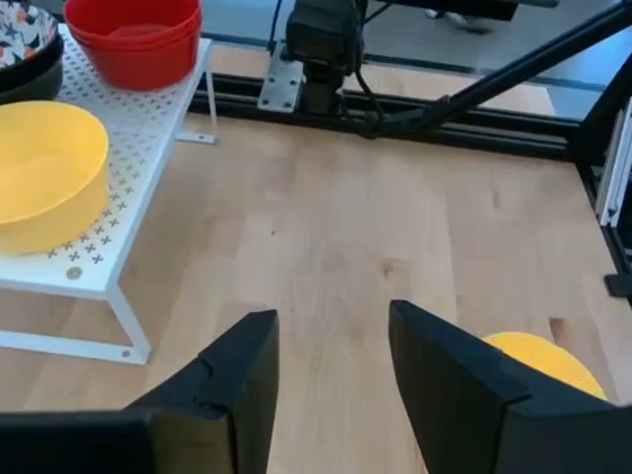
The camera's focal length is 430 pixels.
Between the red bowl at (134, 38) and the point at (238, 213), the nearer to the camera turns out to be the red bowl at (134, 38).
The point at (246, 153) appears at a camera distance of 559 mm.
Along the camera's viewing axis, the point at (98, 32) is 381 mm out.
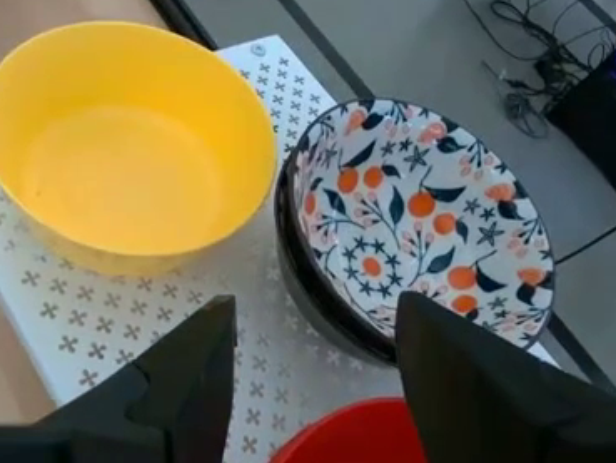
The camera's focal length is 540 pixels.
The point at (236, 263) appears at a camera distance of 251 mm.
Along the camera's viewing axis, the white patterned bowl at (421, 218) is 268 mm out.
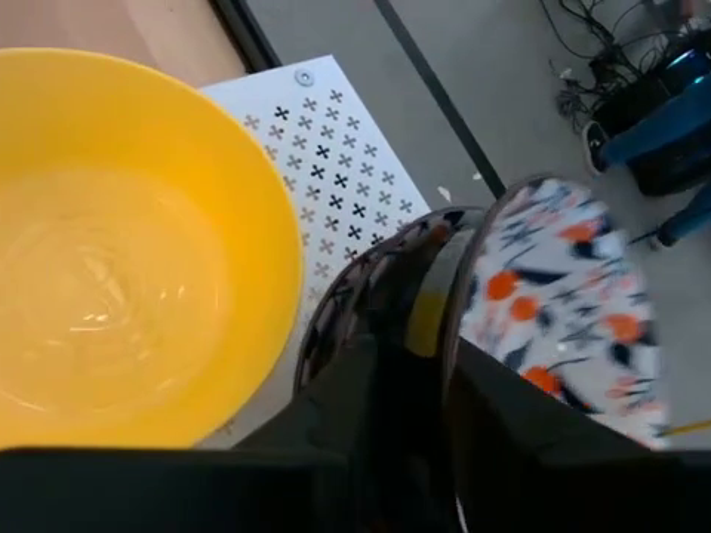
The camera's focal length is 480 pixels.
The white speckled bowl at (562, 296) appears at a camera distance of 164 mm.
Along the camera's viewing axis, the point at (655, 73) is 1843 mm out.
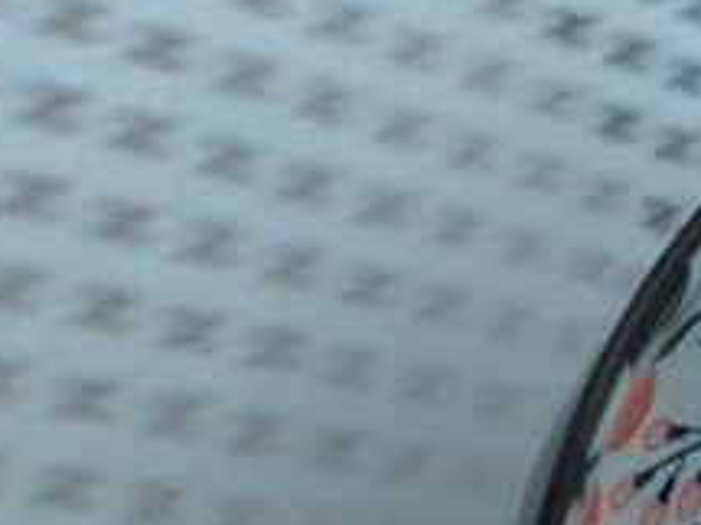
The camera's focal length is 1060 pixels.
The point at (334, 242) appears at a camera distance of 145 mm.
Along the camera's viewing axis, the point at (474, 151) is 154 mm out.
